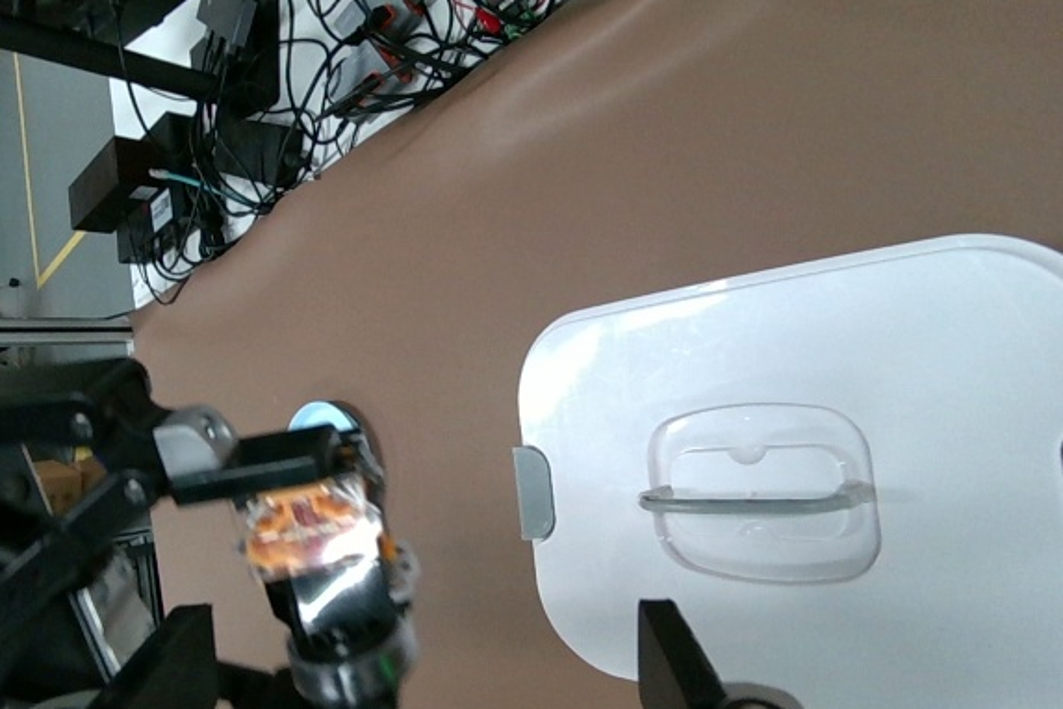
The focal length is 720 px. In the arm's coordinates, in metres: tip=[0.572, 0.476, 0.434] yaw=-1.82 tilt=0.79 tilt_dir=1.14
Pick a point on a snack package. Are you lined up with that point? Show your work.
Snack package: at (312, 546)
Where the gripper would land if lowered straight down: (837, 468)
Offset right in the picture ≈ -0.060 m
Offset up in the picture ≈ 0.004 m
Picture right, in the arm's axes = (cos(yaw), sin(yaw)) = (cos(-1.82), sin(-1.82)) = (-0.247, -0.969)
Picture up, in the arm's axes = (-sin(yaw), cos(yaw)) = (0.969, -0.247)
Move = offset right · picture right + offset up · picture up = -0.060 · (-0.247, -0.969) + 0.004 · (0.969, -0.247) = (0.019, 0.057) m
Goal = tip + move = (0.572, 0.476) + (0.019, 0.057) = (0.591, 0.533) m
Length of the move = √(0.019² + 0.057²) = 0.060 m
Lined up (within 0.02 m)? 0.060 ≥ 0.02, so no
